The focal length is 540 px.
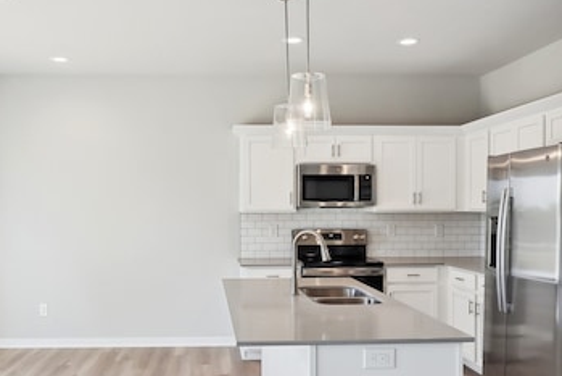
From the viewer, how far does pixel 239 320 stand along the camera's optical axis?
2296mm

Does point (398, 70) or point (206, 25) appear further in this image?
point (398, 70)

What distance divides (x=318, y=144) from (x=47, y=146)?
264cm

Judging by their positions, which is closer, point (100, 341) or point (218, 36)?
point (218, 36)

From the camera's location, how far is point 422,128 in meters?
5.29

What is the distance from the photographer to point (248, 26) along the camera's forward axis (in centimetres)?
399

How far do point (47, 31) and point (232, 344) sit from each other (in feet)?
10.8

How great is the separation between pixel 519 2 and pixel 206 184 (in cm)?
299

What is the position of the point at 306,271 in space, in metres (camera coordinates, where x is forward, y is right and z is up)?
(4.92, 0.23, -0.77)

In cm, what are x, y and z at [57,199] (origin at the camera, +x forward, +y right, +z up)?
(512, -221, -11)

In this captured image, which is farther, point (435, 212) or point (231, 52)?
point (435, 212)

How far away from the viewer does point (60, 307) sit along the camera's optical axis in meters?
5.06

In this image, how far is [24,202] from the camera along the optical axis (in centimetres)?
508

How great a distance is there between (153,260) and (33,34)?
2.31 meters

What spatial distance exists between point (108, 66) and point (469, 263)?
3.74 m

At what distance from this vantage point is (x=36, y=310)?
16.5 feet

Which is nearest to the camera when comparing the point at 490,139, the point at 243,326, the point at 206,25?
the point at 243,326

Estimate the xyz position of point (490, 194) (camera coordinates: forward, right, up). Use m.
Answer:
(3.88, 1.43, -0.06)

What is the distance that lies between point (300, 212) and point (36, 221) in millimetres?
2615

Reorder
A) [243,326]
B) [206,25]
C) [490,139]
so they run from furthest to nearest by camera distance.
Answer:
[490,139] → [206,25] → [243,326]

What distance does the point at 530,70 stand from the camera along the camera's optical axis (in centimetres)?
500

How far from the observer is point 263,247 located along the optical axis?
5301 millimetres

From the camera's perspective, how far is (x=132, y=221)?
17.1 feet
